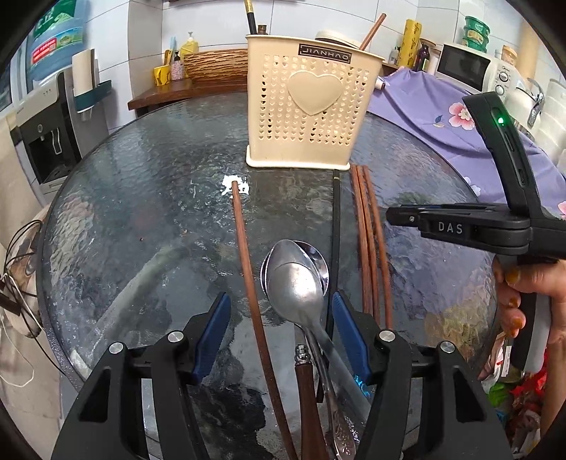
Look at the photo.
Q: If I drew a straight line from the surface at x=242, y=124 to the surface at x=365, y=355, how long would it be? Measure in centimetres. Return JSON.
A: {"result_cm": 38.8}
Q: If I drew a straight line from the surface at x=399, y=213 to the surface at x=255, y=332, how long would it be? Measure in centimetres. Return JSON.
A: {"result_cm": 15.8}
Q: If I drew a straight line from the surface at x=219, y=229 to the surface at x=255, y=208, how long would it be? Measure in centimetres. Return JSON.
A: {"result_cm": 4.2}
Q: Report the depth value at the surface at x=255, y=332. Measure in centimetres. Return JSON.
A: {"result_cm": 12.9}
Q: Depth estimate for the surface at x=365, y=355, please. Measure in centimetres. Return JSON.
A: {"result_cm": 6.5}
